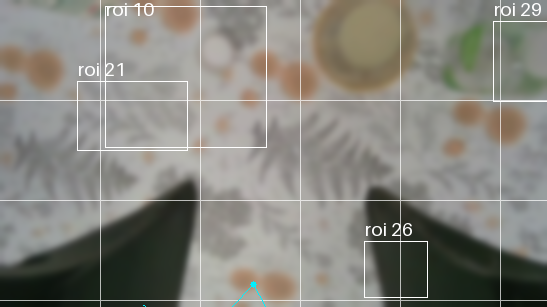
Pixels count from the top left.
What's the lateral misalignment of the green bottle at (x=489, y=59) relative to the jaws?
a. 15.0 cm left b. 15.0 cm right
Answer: b.
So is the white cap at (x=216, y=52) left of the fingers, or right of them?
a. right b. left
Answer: b.
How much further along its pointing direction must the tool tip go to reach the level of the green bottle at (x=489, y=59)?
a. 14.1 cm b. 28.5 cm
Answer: a.
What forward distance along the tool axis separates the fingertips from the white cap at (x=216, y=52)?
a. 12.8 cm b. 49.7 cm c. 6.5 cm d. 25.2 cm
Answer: d.
